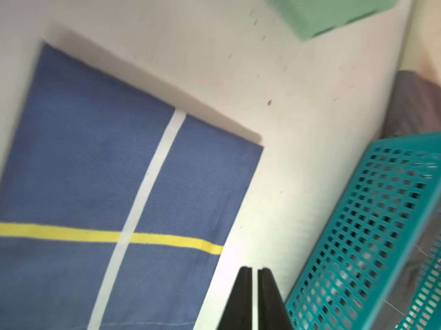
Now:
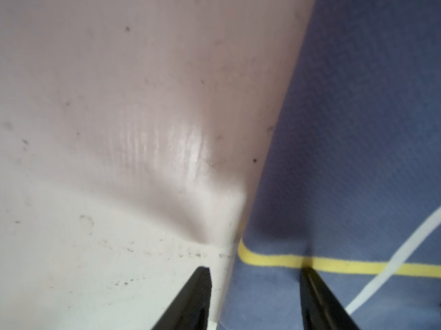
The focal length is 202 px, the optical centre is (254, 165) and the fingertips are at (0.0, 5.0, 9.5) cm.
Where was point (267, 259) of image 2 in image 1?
[8, 227]
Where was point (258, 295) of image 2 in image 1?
[1, 274]
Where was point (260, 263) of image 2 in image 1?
[2, 233]
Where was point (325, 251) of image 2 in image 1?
[63, 221]
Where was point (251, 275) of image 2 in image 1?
out of view
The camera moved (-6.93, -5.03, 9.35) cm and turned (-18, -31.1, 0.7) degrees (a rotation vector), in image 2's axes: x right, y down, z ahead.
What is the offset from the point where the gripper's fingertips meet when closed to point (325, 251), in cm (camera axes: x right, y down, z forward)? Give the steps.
In image 1: (63, 221)
Lens distortion: small
Without the rotation = (63, 221) rotated by (18, 31.1, -0.7) degrees = (213, 150)
Disparity in x = 213 - 325 = -112 px
Pixels from centre = 213 - 254 = -41 px
Depth = (focal length · move right - pixels from centre · move ahead) / disparity = (202 · (-6.93) - (-41) · 9.35) / (-112) = (-1399.86 - (-383.35)) / (-112) = -1016.51 / (-112) = 9.1 cm
Right of the camera ≈ 3.2 cm
Down from the camera ≈ 3.6 cm
From the fingertips = (right, down, depth) - fingertips = (3.2, 3.6, 9.1) - (0.0, 5.0, 9.5) = (3.2, -1.4, -0.4) cm
Would closing now pinch that exact spot? maybe
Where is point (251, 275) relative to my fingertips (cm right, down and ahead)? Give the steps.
In image 1: out of view, so can't triangulate
Depth by eye ≈ 10.5 cm
Right of the camera ≈ -0.2 cm
Down from the camera ≈ 5.3 cm
From the fingertips = (right, down, depth) - fingertips = (-0.2, 5.3, 10.5) - (0.0, 5.0, 9.5) = (-0.2, 0.3, 1.0) cm
Would closing now pinch that exact spot? maybe
